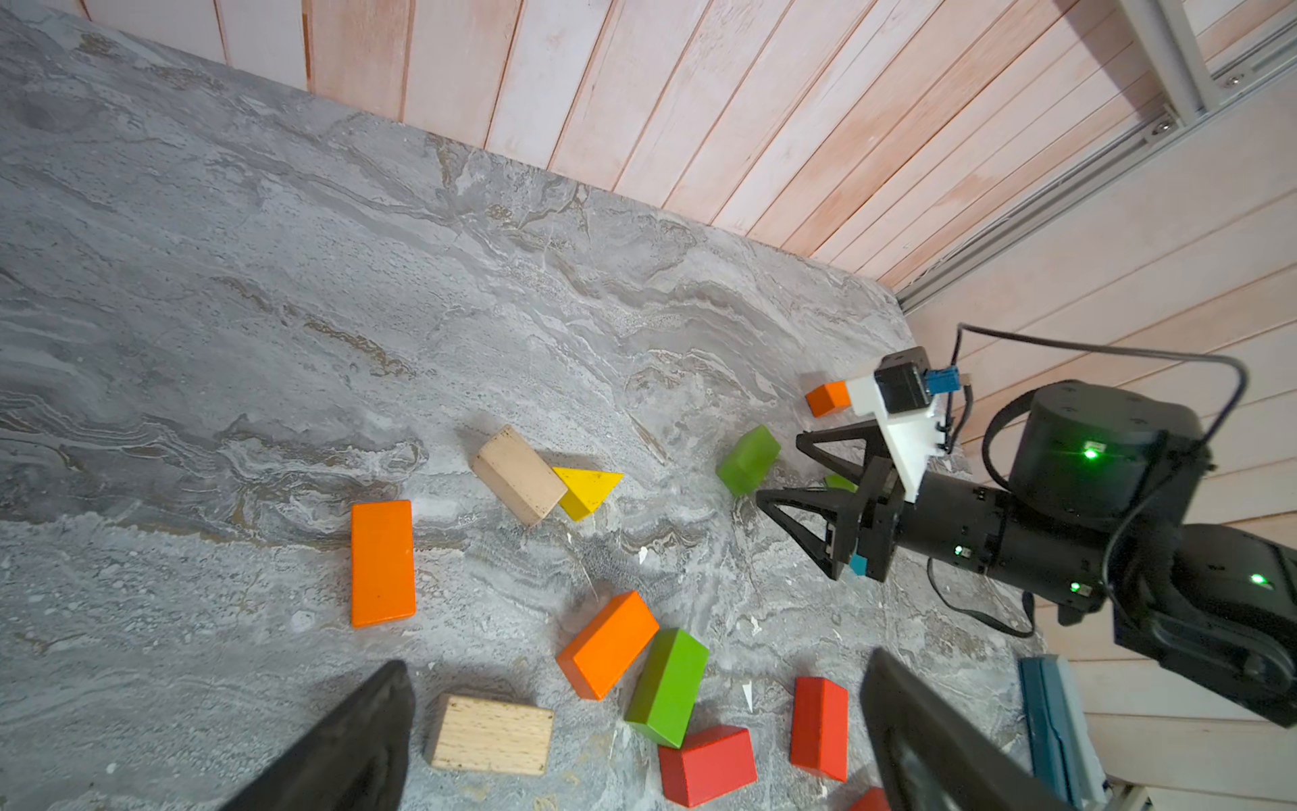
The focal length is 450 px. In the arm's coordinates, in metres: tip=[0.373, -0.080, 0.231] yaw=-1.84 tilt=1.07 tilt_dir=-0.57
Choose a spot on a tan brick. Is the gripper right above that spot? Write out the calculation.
Tan brick: at (519, 473)
Where the gripper would land: (455, 686)
Gap right in the picture ≈ 0.012 m
Gap up in the picture ≈ 0.113 m
Picture right, in the arm's axes = (cos(yaw), sin(yaw)) = (cos(-1.84), sin(-1.84)) = (-0.266, -0.964)
Picture up, in the arm's axes = (-sin(yaw), cos(yaw)) = (0.964, -0.266)
Move = gap right × picture right + gap up × picture up = 0.012 × (-0.266, -0.964) + 0.113 × (0.964, -0.266) = (0.106, -0.042) m
New position = tip + move = (0.373, -0.080) + (0.106, -0.042) = (0.479, -0.122) m
Distance to move = √(0.106² + (-0.042)²) = 0.114 m
Lined up (within 0.02 m)? 0.114 ≥ 0.02, so no
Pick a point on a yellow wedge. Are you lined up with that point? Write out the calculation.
Yellow wedge: at (585, 490)
Where the gripper would land: (455, 686)
Gap right in the picture ≈ 0.059 m
Gap up in the picture ≈ 0.112 m
Picture right, in the arm's axes = (cos(yaw), sin(yaw)) = (cos(-1.84), sin(-1.84)) = (-0.266, -0.964)
Picture up, in the arm's axes = (-sin(yaw), cos(yaw)) = (0.964, -0.266)
Move = gap right × picture right + gap up × picture up = 0.059 × (-0.266, -0.964) + 0.112 × (0.964, -0.266) = (0.092, -0.087) m
New position = tip + move = (0.373, -0.080) + (0.092, -0.087) = (0.465, -0.167) m
Distance to move = √(0.092² + (-0.087)²) = 0.127 m
Lined up (within 0.02 m)? 0.127 ≥ 0.02, so no
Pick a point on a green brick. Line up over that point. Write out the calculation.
Green brick: at (749, 458)
Where the gripper would land: (455, 686)
Gap right in the picture ≈ 0.212 m
Gap up in the picture ≈ 0.166 m
Picture right, in the arm's axes = (cos(yaw), sin(yaw)) = (cos(-1.84), sin(-1.84)) = (-0.266, -0.964)
Picture up, in the arm's axes = (-sin(yaw), cos(yaw)) = (0.964, -0.266)
Move = gap right × picture right + gap up × picture up = 0.212 × (-0.266, -0.964) + 0.166 × (0.964, -0.266) = (0.104, -0.249) m
New position = tip + move = (0.373, -0.080) + (0.104, -0.249) = (0.477, -0.329) m
Distance to move = √(0.104² + (-0.249)²) = 0.270 m
Lined up before the move (within 0.02 m)? 0.270 ≥ 0.02, so no
